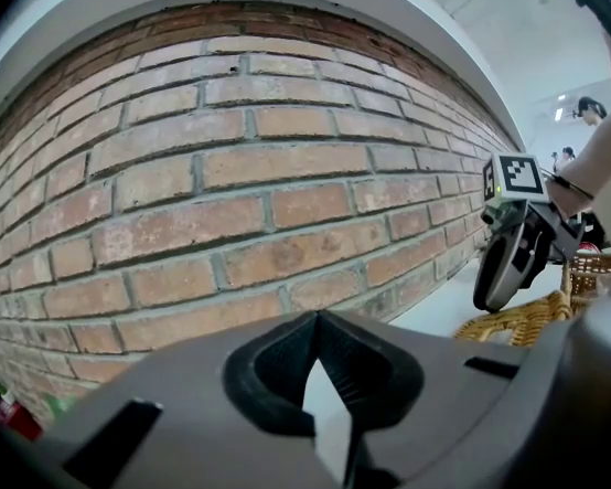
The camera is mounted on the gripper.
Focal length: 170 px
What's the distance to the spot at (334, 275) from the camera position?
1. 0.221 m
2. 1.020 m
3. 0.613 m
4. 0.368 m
1. 0.221 m

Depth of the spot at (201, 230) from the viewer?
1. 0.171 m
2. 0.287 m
1. 0.171 m

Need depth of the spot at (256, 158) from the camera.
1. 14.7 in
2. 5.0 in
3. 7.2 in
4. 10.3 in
3. 7.2 in

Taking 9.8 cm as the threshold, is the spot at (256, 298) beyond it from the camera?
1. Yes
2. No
1. Yes

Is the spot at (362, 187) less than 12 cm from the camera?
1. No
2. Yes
1. No

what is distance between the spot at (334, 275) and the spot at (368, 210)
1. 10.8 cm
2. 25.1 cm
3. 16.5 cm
1. 10.8 cm

